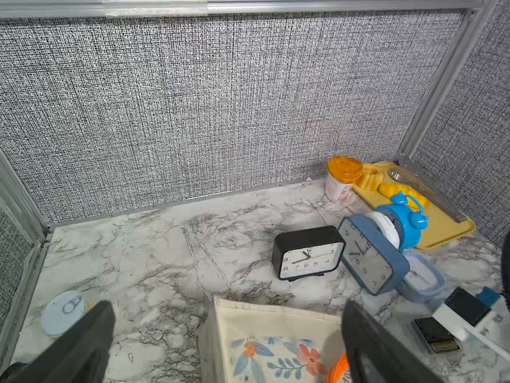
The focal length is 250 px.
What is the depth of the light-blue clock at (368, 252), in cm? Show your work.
True size ≈ 10.7 cm
Edges: (349, 271), (385, 237)
Size in the image = √((385 − 349)² + (271 − 237)²) = 50 px
Distance = focal length × true size ÷ size in the image = 250 × 10.7 ÷ 50 = 53.5 cm
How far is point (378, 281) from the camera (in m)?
0.50
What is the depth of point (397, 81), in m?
0.73
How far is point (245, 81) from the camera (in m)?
0.60
